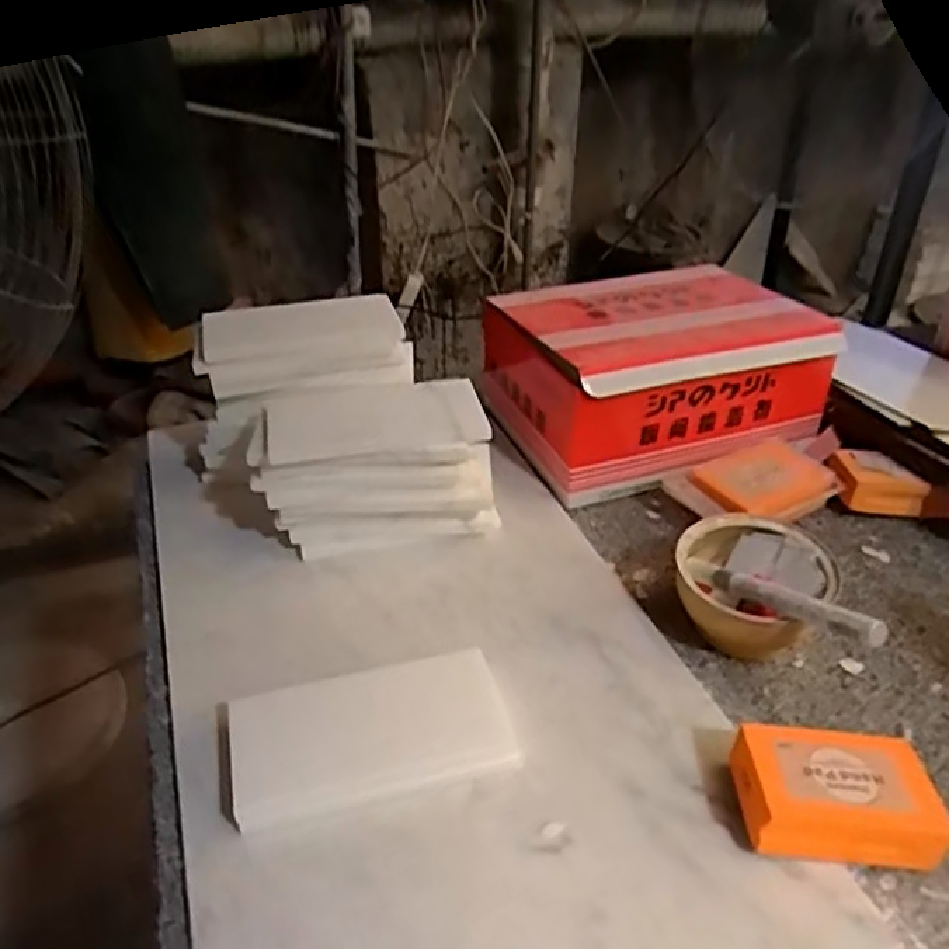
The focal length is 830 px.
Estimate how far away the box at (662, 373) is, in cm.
72.2
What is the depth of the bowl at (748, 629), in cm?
54.5
